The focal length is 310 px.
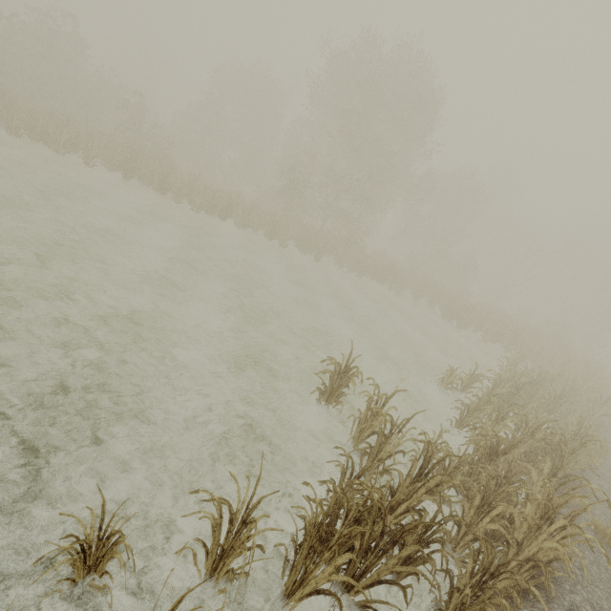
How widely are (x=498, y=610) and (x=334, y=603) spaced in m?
2.09

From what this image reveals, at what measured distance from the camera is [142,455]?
164 inches

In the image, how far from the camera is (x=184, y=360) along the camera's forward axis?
6.29 meters

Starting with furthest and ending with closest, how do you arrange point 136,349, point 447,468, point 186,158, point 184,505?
1. point 186,158
2. point 136,349
3. point 447,468
4. point 184,505

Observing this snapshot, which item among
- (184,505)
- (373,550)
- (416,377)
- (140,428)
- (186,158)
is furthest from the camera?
(186,158)

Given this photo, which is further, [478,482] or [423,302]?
[423,302]

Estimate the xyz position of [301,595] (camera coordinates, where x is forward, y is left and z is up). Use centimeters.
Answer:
(266, 4, -252)

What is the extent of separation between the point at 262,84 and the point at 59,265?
29973 millimetres

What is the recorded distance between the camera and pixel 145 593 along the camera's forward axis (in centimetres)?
297

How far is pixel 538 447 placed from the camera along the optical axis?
22.8 ft

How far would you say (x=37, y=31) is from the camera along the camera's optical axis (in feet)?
68.8

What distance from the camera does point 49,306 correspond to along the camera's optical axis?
605 cm

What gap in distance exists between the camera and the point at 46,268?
719 centimetres

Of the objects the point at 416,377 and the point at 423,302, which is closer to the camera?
the point at 416,377

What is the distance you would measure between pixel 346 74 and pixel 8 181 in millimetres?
20652

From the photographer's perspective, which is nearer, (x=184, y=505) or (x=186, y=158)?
(x=184, y=505)

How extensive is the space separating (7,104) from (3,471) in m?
21.7

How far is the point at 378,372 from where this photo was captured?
9.67m

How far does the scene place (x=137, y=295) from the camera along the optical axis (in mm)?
7766

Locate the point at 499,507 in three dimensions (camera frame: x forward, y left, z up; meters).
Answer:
(3.97, -2.52, -2.62)
